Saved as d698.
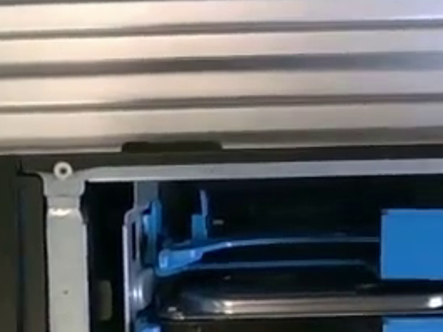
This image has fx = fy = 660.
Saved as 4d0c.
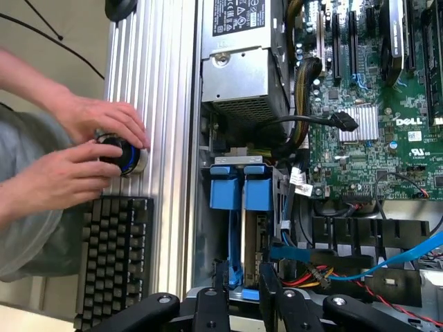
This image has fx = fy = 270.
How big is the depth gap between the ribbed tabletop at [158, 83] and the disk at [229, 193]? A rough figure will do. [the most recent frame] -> Around 0.24 m deeper.
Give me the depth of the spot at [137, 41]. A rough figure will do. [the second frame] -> It's about 0.52 m away.
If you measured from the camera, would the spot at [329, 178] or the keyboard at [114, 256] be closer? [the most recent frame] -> The spot at [329, 178].
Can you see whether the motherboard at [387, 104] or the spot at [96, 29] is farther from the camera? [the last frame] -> Probably the spot at [96, 29].
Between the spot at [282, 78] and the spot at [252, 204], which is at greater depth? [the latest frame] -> Farther: the spot at [282, 78]
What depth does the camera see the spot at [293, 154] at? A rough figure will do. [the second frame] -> Looks like 0.37 m.
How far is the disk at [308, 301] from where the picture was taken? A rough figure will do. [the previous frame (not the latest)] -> Its depth is about 0.20 m.
